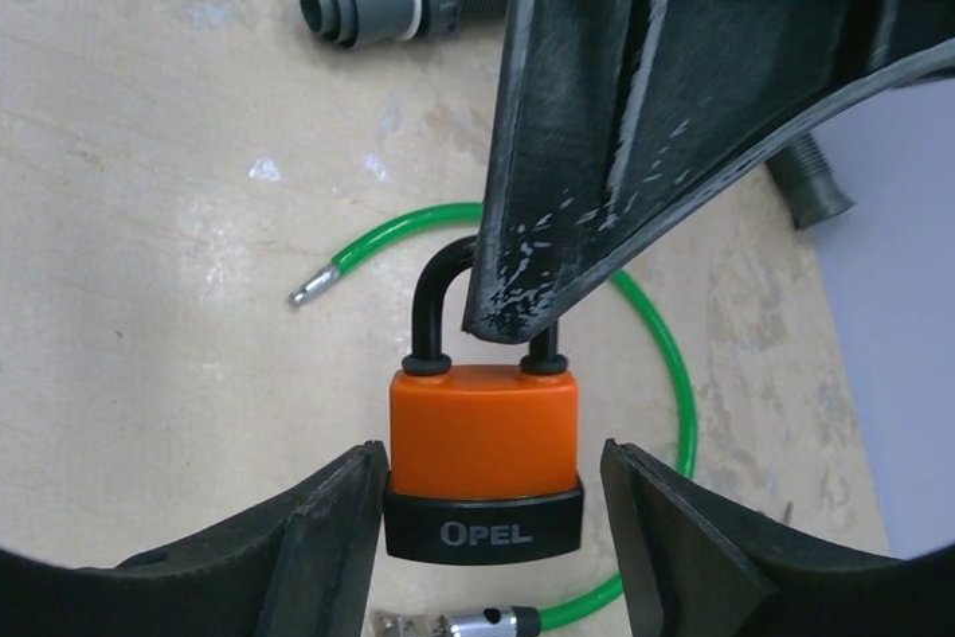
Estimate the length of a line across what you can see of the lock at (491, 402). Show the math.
Real size ≈ 4.0 cm
Opposite edges: (389, 396), (576, 407)
Size in the image = √((576 − 389)² + (407 − 396)²) = 187 px
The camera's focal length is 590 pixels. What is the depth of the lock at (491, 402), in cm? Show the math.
Distance = focal length × real size / size in the image = 590 × 4.0 / 187 = 12.6 cm
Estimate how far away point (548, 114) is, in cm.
10.2
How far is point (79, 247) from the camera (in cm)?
29.6
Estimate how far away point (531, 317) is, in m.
0.120
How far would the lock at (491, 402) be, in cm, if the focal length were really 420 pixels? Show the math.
Distance = focal length × real size / size in the image = 420 × 4.0 / 187 = 9.0 cm
